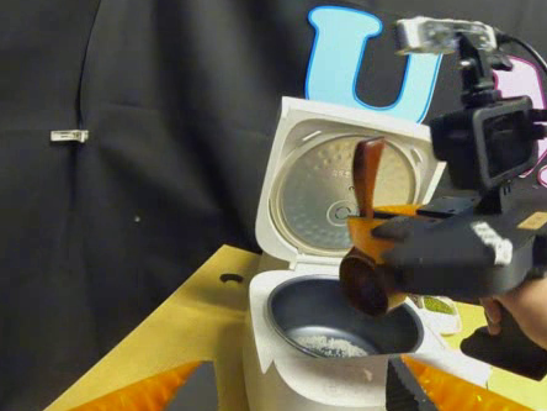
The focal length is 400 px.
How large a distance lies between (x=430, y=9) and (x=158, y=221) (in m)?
0.85

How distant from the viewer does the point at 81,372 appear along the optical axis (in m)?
1.01

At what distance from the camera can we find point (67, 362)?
3.136ft

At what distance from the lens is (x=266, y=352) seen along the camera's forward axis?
374mm

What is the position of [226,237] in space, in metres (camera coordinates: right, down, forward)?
(-0.119, 0.091, 0.976)

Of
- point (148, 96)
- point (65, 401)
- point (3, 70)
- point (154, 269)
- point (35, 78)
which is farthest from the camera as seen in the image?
point (154, 269)

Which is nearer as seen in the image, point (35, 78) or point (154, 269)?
point (35, 78)

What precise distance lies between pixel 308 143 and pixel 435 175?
0.18 meters

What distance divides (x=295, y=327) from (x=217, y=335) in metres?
0.13

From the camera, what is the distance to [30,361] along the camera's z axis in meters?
0.83

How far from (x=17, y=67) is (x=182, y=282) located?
71.9cm

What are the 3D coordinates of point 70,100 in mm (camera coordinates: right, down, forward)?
(-471, -266, 794)

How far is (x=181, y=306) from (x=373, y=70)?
0.65 meters

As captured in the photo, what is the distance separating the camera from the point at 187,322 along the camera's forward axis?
606 millimetres

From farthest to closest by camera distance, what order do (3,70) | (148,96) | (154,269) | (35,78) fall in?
1. (154,269)
2. (148,96)
3. (35,78)
4. (3,70)

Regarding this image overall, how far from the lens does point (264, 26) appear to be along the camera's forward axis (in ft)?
2.55

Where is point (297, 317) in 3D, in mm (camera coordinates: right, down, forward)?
(32, 181, 538)

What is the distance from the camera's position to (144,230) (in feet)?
3.17

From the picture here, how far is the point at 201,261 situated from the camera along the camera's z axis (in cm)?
99.5

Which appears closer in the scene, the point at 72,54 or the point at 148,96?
the point at 72,54

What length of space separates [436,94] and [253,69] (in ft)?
1.34

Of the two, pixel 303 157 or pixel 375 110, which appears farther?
pixel 375 110

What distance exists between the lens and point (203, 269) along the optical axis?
31.35 inches
